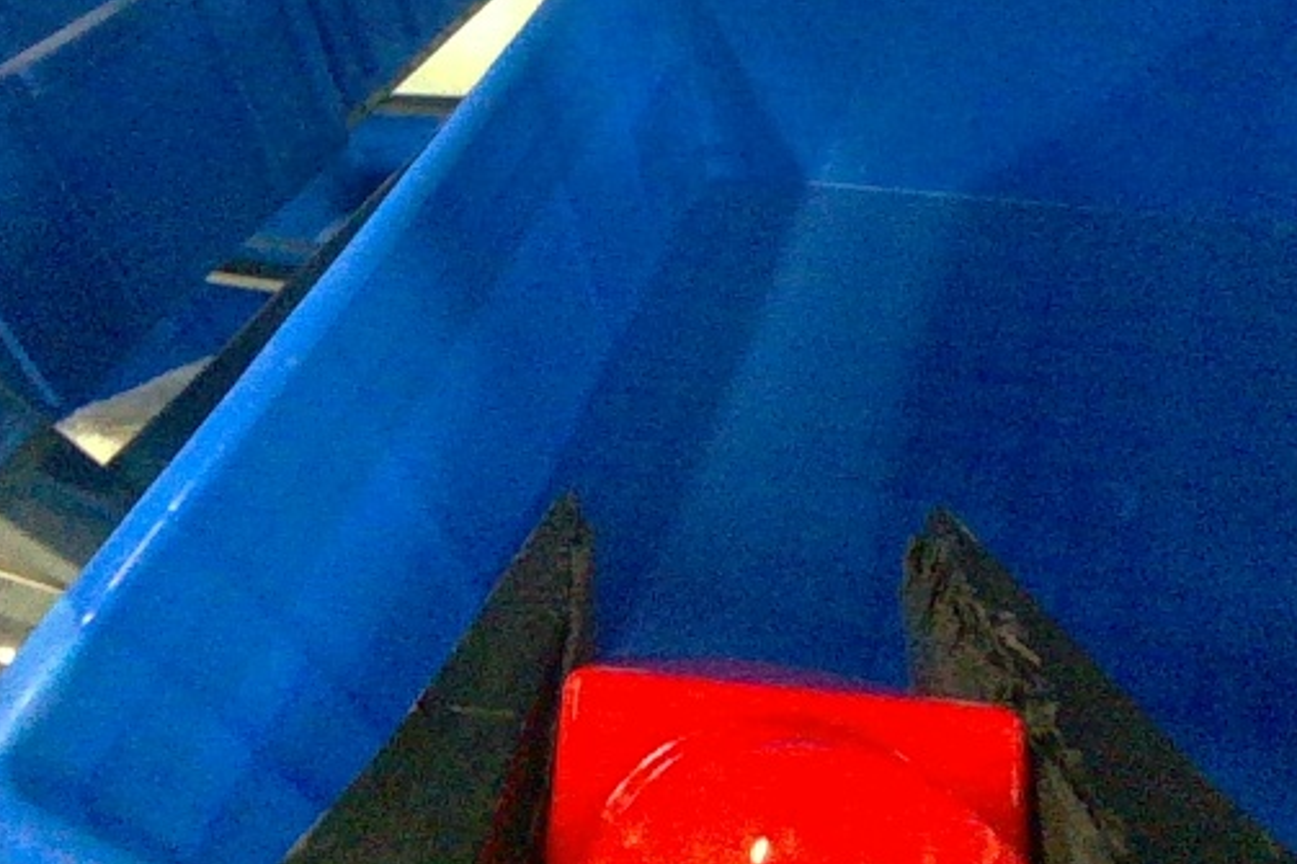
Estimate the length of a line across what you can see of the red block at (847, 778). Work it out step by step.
Physical size: about 3.1 cm
Edges: (555, 778), (1027, 778)
Size in pixels = 1027 - 555 = 472 px
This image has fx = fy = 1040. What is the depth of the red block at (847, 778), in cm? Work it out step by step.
Depth = focal length * physical size / size in pixels = 1040 * 3.1 / 472 = 6.8 cm
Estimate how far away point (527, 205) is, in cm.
40.2
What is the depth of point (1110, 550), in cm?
38.3
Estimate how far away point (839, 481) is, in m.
0.428
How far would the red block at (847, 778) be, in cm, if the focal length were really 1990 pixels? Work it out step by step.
Depth = focal length * physical size / size in pixels = 1990 * 3.1 / 472 = 13.1 cm
